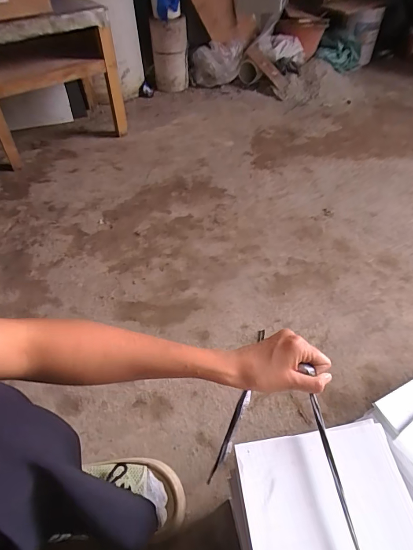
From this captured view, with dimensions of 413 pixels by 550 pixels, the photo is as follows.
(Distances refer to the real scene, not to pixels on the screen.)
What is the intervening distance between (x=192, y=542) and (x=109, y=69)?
129.3 cm

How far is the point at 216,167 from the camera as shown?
3.751 feet

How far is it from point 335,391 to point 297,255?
0.35 meters

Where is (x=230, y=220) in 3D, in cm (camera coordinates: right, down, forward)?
(6.4, -14.7, 95.2)

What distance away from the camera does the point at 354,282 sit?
2.616 feet

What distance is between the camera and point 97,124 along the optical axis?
135.5cm

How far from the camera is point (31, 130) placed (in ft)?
4.42

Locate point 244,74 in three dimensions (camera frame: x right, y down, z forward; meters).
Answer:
(0.169, -0.891, 1.562)

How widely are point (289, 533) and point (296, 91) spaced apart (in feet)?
5.15

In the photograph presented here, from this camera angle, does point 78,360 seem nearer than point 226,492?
Yes

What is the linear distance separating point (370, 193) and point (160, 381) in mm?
814

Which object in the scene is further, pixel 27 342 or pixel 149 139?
pixel 149 139

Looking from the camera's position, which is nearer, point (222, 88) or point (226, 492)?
point (226, 492)

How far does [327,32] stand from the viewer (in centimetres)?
170.2

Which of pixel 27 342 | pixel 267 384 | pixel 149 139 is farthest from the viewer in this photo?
pixel 149 139

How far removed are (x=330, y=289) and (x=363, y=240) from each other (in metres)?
0.20

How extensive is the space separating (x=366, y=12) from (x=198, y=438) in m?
1.89

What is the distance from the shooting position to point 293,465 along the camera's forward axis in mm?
340

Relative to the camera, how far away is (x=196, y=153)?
4.012 ft

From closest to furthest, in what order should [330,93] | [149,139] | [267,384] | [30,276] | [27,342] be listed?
[27,342]
[267,384]
[30,276]
[149,139]
[330,93]

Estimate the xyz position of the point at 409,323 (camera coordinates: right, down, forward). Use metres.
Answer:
(0.421, 0.101, 0.725)

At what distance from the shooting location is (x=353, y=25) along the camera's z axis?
160.6cm

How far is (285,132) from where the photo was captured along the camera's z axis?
4.194ft
